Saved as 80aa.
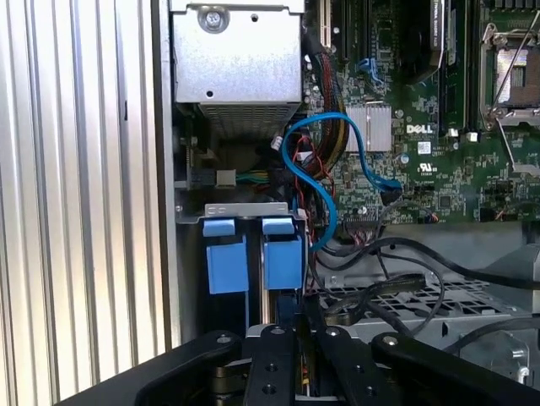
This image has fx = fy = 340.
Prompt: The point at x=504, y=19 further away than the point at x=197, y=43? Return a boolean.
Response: True

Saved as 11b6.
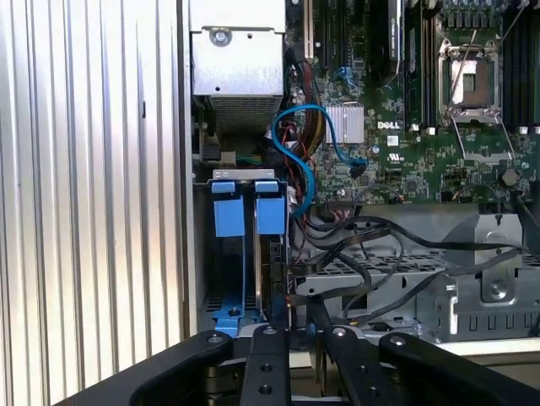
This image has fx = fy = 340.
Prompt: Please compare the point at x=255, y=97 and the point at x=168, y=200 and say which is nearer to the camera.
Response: The point at x=255, y=97.

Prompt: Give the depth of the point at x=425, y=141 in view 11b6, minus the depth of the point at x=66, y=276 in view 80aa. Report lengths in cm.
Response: 7.7 centimeters.

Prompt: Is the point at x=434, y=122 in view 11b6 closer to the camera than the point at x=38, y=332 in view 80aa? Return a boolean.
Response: False

